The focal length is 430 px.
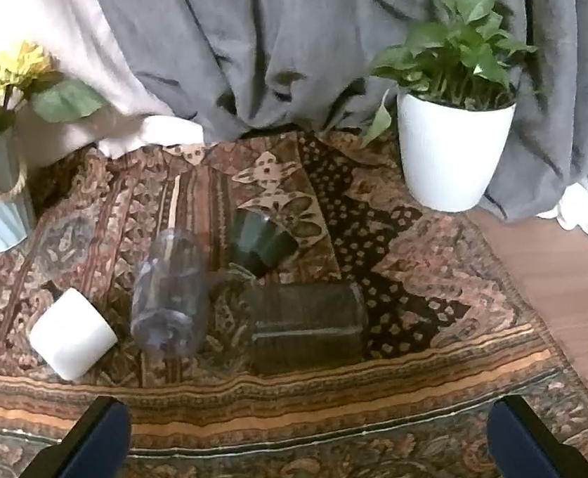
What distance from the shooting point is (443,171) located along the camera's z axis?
1.578 feet

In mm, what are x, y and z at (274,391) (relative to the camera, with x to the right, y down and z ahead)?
(-17, 127, 347)

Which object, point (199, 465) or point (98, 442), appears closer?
point (98, 442)

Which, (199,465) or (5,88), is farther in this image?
(5,88)

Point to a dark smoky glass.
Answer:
[307, 327]

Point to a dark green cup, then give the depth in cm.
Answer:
(263, 237), 42.7 cm

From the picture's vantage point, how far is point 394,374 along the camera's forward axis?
13.93 inches

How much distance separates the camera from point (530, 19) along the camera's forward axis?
0.400 meters

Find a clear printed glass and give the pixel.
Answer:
[170,293]

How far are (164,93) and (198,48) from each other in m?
0.147

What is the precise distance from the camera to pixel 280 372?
0.361m

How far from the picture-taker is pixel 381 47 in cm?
55.2

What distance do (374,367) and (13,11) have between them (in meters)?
0.610

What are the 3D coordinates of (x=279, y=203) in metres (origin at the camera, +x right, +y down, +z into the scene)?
(-0.018, -0.045, 0.553)

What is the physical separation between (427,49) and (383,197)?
19.5cm

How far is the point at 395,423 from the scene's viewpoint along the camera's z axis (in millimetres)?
317

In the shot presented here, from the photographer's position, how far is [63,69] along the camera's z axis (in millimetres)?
500

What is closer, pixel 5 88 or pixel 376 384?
pixel 376 384

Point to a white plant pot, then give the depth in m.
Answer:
[449, 151], 0.454 m

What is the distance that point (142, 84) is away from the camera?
61.1cm

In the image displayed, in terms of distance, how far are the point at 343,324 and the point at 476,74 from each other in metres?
0.274
